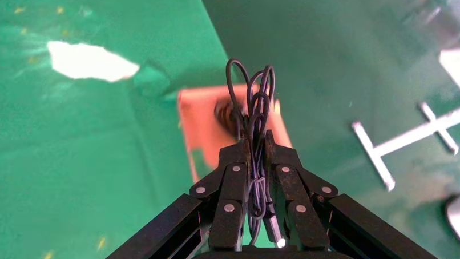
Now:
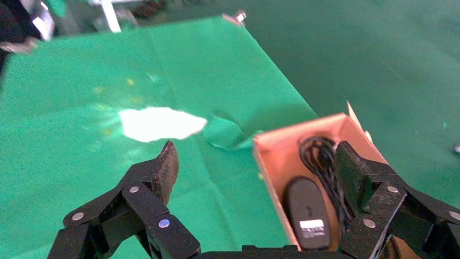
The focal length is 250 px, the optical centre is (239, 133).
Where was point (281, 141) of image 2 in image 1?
[201, 99]
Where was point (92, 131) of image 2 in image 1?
[14, 56]
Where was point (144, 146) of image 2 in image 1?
[73, 82]
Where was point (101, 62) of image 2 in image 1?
out of view
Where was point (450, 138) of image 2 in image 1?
[351, 115]
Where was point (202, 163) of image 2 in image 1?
[129, 107]
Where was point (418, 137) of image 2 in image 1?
[328, 110]
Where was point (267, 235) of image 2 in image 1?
[176, 171]
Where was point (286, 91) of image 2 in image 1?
[217, 54]
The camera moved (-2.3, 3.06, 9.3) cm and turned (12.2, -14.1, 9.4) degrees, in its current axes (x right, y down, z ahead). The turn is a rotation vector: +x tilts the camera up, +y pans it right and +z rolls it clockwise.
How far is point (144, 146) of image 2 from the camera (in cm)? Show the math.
Same point in image 1: (73, 82)
Lens distortion: small
Without the rotation = (73, 82) rotated by (-12.2, 14.1, -9.4) degrees = (150, 158)
Parallax in y = 158 - 146 = 12 px
Pixels from centre = 158 - 133 = 25 px
Depth = (focal length * move down - pixels from centre * move ahead) / parallax = (250 * 3.06 - 25 * 9.3) / 12 = (765 - 232.5) / 12 = 532.5 / 12 = 44.4 cm
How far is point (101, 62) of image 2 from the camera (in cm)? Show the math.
Same point in image 1: out of view, so can't triangulate
Depth by eye ~ 58.8 cm
